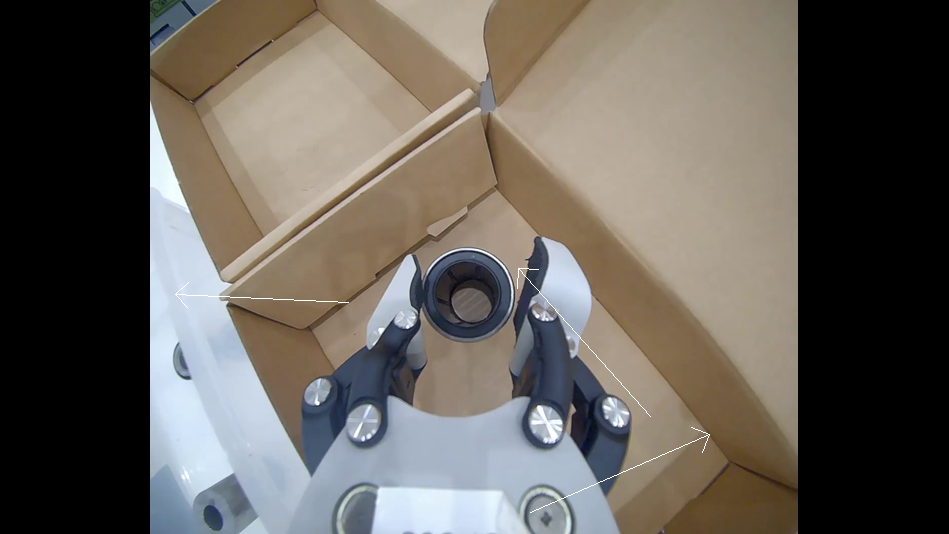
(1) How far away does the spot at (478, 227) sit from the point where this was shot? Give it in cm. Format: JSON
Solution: {"value_cm": 21.0}
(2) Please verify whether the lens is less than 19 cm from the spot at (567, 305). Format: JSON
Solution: {"value": true}
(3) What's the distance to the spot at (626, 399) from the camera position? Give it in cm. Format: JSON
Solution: {"value_cm": 17.1}
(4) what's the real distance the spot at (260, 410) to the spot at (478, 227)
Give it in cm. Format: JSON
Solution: {"value_cm": 24.1}
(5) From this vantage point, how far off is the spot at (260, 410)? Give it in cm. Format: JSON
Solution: {"value_cm": 19.4}
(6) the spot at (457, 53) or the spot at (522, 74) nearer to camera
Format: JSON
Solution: {"value": "spot at (522, 74)"}
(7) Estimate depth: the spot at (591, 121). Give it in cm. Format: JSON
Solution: {"value_cm": 13.0}
